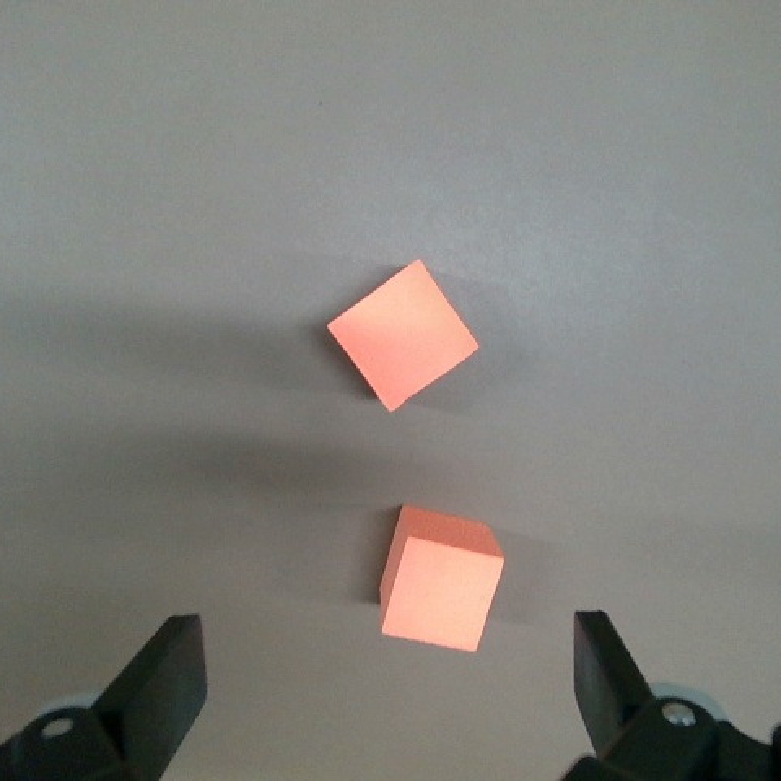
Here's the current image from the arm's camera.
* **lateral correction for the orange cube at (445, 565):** Right.
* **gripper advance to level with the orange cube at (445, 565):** 195 millimeters.
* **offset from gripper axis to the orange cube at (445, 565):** 21 millimeters right, then 63 millimeters down.
